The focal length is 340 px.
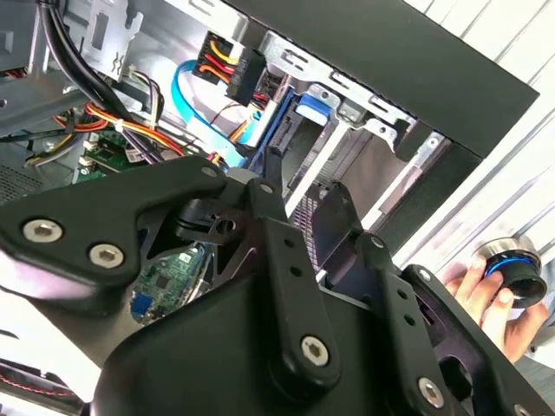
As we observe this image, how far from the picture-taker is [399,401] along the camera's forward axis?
0.066 metres

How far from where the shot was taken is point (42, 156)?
13.66 inches

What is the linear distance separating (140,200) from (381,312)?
2.65 inches

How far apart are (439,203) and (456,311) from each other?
0.287 ft

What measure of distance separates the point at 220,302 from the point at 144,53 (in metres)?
0.315

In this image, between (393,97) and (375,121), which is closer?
(393,97)

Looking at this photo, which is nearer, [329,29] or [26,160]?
[329,29]

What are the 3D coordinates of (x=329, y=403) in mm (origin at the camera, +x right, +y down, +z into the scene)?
(10, 37, 64)

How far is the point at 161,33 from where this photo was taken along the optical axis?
30.9cm

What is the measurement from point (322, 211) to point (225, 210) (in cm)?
5.7

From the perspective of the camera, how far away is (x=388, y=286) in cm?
9.5

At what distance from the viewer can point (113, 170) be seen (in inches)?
12.77

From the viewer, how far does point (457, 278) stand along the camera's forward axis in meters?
0.413

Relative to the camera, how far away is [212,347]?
64 mm

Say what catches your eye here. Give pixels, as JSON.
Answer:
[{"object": "blue ring", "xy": [512, 260]}]

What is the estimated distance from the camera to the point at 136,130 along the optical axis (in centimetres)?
25.3

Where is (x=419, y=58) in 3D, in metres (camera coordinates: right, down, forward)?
(0.061, -0.063, 0.146)

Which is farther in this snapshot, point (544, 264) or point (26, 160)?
point (544, 264)
